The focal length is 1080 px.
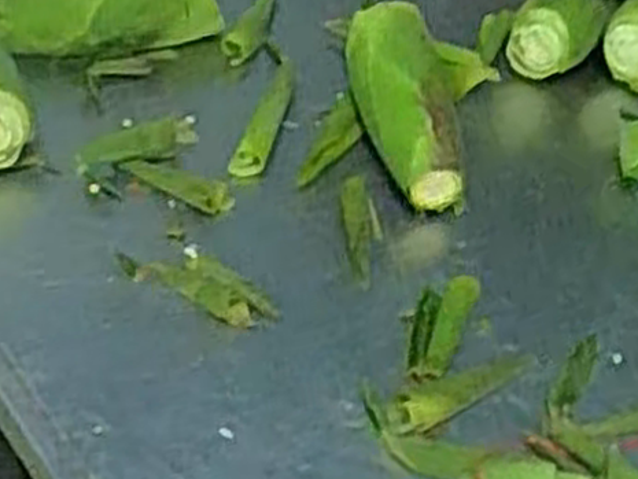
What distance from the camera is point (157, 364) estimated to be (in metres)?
0.745

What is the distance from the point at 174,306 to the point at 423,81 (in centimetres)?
25.1

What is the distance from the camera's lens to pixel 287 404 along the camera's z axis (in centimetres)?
71.2

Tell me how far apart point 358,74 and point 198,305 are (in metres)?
0.236

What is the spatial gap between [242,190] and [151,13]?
182mm

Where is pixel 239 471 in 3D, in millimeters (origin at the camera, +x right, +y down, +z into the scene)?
(-53, 154, 722)

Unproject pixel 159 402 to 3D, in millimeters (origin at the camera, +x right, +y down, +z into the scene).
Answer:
(-106, 109, 723)

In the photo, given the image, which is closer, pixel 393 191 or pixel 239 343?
pixel 239 343

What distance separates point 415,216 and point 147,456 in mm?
279

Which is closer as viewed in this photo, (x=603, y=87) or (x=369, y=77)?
(x=369, y=77)

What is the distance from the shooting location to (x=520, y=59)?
94.6 centimetres

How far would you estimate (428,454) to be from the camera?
0.726 meters

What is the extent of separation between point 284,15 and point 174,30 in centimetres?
19.3

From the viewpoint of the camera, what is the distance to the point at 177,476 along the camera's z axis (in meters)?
0.721

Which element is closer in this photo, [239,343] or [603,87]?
[239,343]

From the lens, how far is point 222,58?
0.942m

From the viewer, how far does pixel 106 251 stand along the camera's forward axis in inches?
32.36

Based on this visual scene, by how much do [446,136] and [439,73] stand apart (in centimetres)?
5.6

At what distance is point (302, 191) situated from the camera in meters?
0.860

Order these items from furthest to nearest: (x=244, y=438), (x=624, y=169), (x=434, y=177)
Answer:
(x=624, y=169) → (x=434, y=177) → (x=244, y=438)

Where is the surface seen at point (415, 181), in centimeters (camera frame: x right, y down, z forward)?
(7.3, -4.4, 81.7)

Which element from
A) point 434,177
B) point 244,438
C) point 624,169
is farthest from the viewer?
point 624,169

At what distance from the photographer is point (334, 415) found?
2.333 ft
